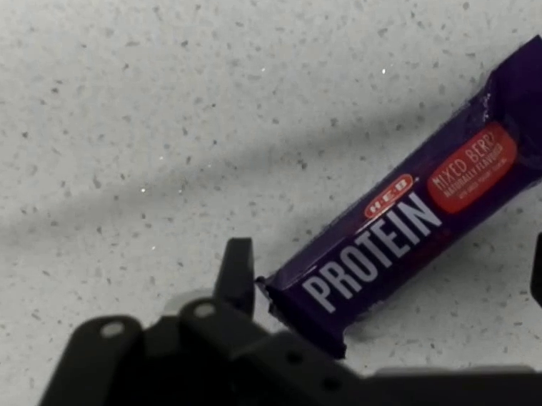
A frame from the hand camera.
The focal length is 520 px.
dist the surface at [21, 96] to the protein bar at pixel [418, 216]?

0.154 metres

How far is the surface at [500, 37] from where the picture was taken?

0.185 metres

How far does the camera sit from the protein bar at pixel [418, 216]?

0.191 metres

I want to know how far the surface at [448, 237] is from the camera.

0.194 metres

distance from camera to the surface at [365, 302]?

0.204 metres

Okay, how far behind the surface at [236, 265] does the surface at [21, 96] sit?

0.058 metres

